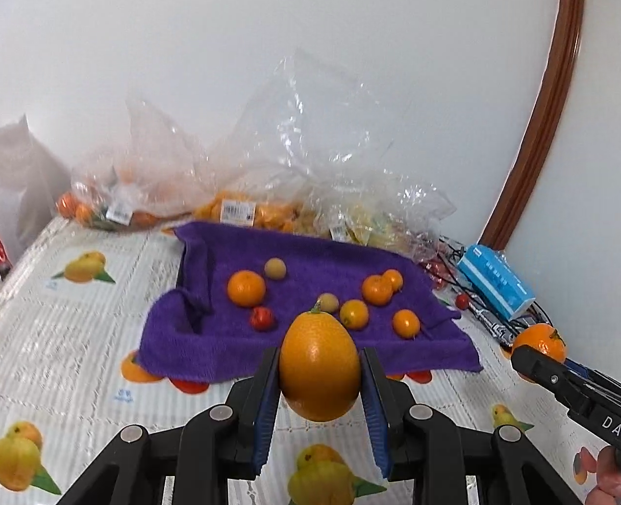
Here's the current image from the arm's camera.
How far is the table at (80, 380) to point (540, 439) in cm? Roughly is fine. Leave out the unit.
50
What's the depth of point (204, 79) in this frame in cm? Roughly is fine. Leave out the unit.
45
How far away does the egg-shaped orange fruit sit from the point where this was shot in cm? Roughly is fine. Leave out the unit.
10
